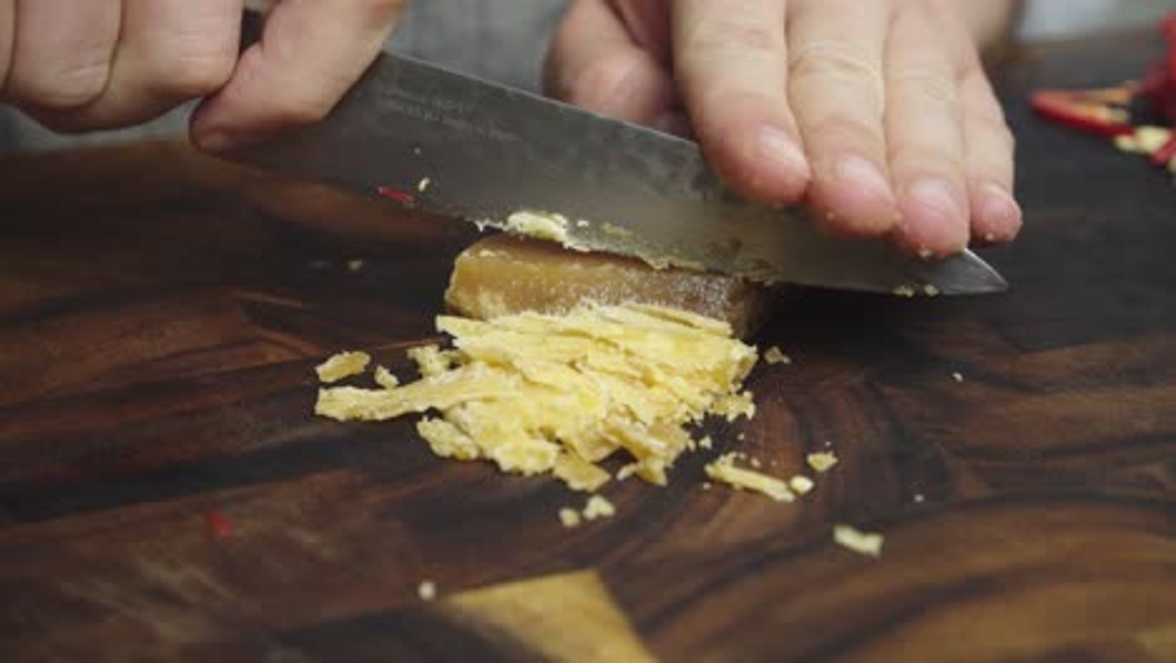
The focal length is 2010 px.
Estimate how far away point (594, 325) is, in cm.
42.2
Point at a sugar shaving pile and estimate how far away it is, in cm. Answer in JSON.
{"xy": [566, 390], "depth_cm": 40.8}
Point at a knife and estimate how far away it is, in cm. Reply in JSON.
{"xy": [576, 182], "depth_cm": 43.1}
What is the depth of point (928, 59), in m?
0.462
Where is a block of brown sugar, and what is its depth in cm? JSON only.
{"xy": [591, 280], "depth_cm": 43.1}
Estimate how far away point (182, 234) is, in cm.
48.5
